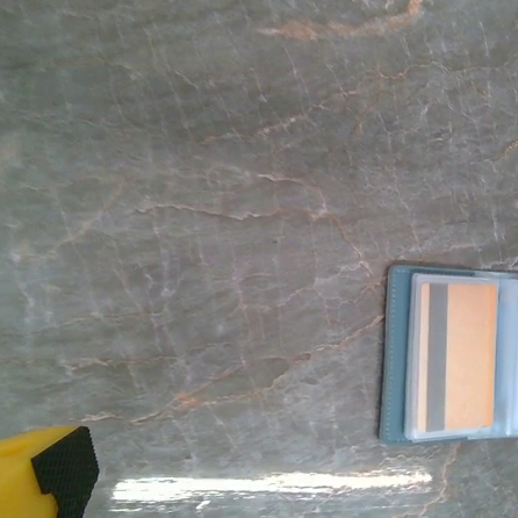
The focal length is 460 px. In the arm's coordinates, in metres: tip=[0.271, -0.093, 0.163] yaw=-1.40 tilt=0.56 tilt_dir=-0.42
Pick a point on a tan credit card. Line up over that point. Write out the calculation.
Tan credit card: at (457, 354)
Where the gripper would land: (222, 348)
Gap right in the image: about 0.135 m
Gap up in the image: about -0.010 m
Image right, in the arm's axes = (cos(yaw), sin(yaw)) = (cos(-1.40), sin(-1.40)) = (0.170, -0.985)
Image up, in the arm's axes = (-sin(yaw), cos(yaw)) = (0.985, 0.170)
Move = gap right * image right + gap up * image up = 0.135 * (0.170, -0.985) + (-0.010) * (0.985, 0.170) = (0.013, -0.135) m
Target = tip + move = (0.271, -0.093) + (0.013, -0.135) = (0.284, -0.228) m
Distance to move = sqrt(0.013^2 + (-0.135)^2) = 0.136 m
Already lined up (within 0.02 m)? 0.136 >= 0.02, so no
